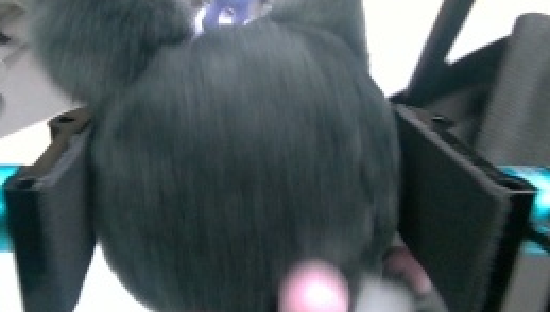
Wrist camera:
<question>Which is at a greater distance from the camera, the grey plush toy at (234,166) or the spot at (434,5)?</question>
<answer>spot at (434,5)</answer>
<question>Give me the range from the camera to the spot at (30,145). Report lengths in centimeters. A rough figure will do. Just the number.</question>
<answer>27</answer>
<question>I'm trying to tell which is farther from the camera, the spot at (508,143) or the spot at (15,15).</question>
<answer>spot at (15,15)</answer>
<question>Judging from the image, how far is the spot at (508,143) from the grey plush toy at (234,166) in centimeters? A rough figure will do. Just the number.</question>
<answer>20</answer>
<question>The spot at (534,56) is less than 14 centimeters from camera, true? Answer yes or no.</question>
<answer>No</answer>
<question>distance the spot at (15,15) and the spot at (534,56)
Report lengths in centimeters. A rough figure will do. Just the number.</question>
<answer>147</answer>
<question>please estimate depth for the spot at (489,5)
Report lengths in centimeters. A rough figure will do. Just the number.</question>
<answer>34</answer>
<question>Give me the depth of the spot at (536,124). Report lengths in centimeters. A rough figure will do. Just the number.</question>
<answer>24</answer>
